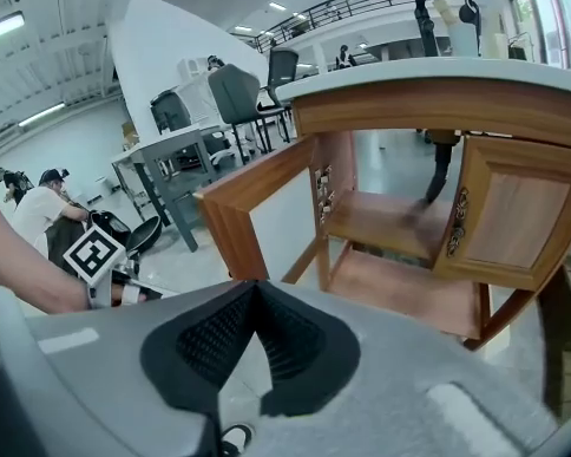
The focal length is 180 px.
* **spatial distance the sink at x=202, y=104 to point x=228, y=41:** Not in view
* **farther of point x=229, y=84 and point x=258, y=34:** Point x=258, y=34
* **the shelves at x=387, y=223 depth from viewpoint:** 0.42 m
